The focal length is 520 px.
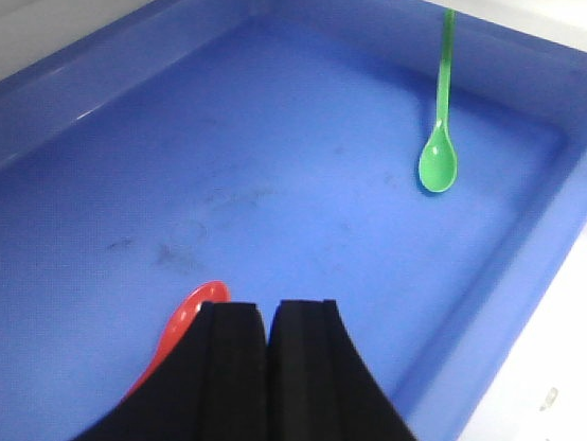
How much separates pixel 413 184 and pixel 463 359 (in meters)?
0.10

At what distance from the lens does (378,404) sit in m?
0.08

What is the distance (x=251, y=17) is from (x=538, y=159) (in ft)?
0.69

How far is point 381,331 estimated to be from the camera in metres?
0.21

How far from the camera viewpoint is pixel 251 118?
0.29 metres

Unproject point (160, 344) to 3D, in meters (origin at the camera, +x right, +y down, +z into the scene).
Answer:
(-0.051, 0.048, 0.202)

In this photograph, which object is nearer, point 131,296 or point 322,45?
point 131,296

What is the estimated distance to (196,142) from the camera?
0.924ft

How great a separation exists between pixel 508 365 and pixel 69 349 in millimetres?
168

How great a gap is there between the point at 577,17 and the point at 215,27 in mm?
242

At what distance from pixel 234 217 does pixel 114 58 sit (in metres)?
0.14

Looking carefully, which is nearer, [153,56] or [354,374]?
[354,374]

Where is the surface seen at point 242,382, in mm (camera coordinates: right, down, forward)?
(-8, 26, 86)

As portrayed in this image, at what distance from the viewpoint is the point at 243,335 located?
0.10 metres

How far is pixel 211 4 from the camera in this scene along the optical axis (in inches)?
13.45

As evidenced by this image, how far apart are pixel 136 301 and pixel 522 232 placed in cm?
15.9

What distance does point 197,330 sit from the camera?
102 mm

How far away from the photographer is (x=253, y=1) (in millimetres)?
360

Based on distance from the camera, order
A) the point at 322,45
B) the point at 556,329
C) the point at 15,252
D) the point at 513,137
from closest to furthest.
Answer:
1. the point at 556,329
2. the point at 15,252
3. the point at 513,137
4. the point at 322,45

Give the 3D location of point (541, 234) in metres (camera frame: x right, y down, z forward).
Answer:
(0.093, 0.005, 0.203)

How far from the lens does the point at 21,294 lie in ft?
0.73

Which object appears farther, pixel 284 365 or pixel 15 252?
pixel 15 252

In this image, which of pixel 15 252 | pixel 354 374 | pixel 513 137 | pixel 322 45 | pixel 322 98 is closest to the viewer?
pixel 354 374
